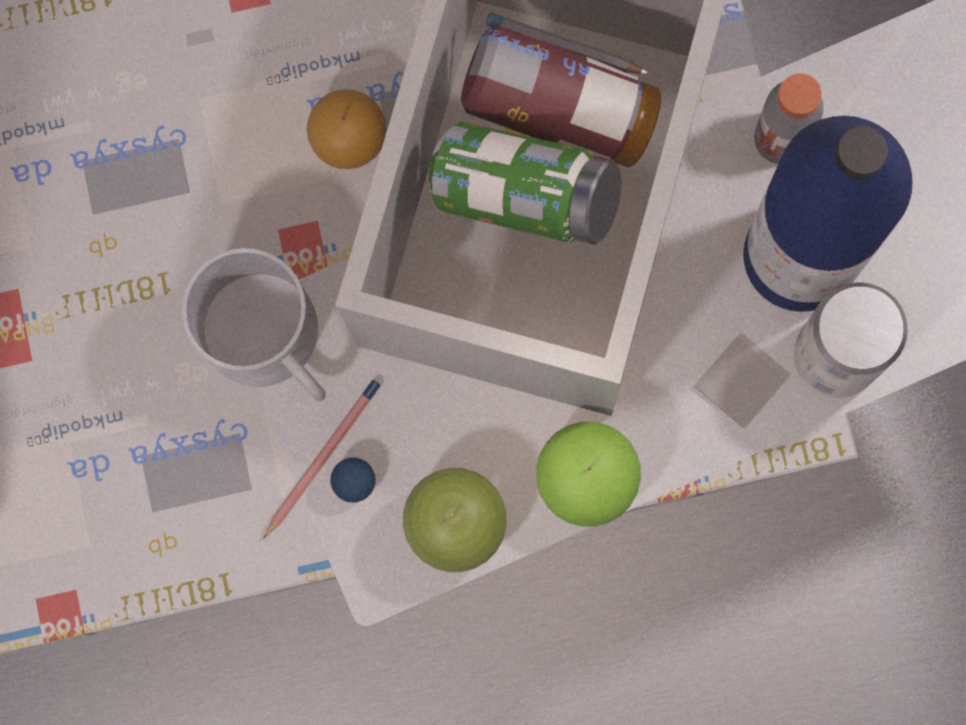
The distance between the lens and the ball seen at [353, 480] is 1.51 m.
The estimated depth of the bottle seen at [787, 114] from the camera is 1.47 m.
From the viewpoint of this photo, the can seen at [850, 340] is 1.43 m away.
